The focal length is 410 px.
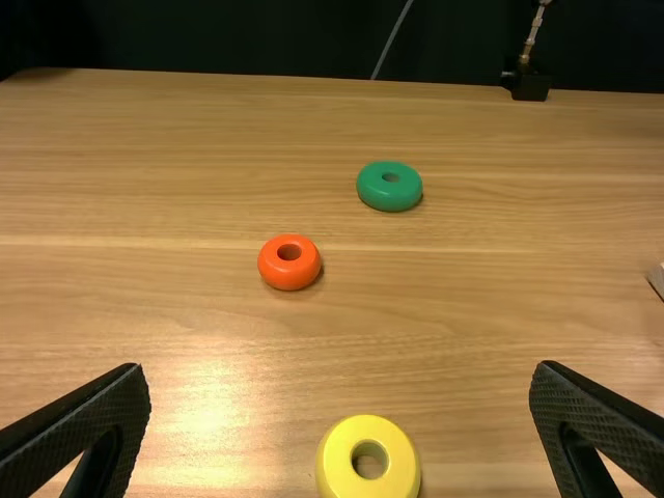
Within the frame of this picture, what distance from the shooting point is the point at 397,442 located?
18.6 centimetres

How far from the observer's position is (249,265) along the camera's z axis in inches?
11.59

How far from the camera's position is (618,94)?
0.58 meters

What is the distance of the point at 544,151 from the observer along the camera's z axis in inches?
17.50

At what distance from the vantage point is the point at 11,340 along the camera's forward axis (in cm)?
23.8

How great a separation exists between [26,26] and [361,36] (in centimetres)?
44.2

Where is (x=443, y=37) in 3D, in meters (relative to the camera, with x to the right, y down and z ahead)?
(0.151, -0.293, 0.564)

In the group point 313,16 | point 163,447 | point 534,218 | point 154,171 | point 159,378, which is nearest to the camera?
point 163,447

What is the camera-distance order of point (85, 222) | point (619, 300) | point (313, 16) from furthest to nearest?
point (313, 16)
point (85, 222)
point (619, 300)

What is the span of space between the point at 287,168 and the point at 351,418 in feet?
0.85

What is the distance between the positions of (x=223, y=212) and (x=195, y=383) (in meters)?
0.15

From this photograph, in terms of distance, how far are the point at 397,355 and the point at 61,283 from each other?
0.748 feet

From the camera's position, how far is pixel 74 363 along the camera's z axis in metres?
0.23

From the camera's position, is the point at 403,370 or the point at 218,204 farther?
the point at 218,204

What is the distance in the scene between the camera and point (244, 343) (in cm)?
24.4

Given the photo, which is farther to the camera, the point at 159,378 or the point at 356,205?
the point at 356,205

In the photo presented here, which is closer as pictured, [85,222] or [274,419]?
[274,419]

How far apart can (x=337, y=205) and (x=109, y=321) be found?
0.19m

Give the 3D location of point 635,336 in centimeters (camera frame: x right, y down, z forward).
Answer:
(19.6, 5.9, 26.3)

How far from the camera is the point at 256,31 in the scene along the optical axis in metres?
0.55

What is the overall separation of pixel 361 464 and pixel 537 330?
0.15 metres

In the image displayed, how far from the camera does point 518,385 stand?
23.3 cm

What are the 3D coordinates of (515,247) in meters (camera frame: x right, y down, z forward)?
(0.143, 0.000, 0.323)
